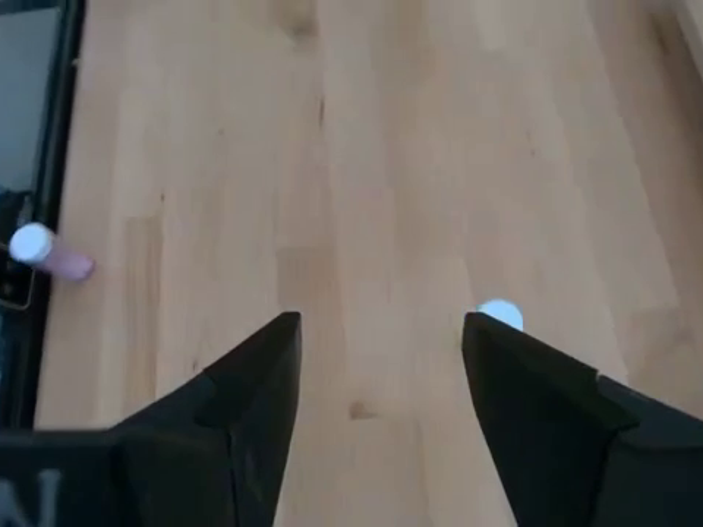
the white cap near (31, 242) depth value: 32.8 cm
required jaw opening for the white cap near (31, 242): 2.8 cm
